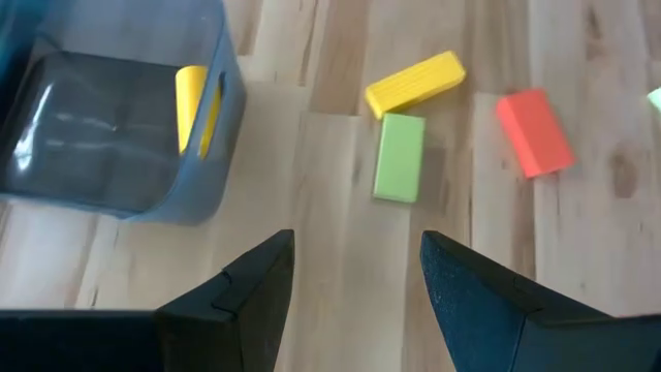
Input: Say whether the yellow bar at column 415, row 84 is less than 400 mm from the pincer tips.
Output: Yes.
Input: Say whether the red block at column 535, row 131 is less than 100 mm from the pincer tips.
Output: No.
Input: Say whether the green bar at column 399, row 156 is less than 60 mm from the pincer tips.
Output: No.
